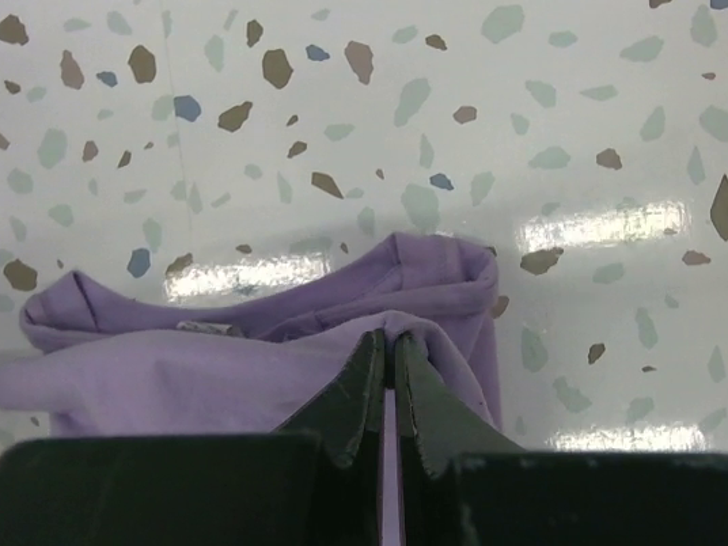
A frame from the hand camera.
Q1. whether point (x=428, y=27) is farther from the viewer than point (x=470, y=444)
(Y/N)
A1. Y

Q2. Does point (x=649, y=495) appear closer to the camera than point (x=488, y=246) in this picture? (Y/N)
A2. Y

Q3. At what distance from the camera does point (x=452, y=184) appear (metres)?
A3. 0.242m

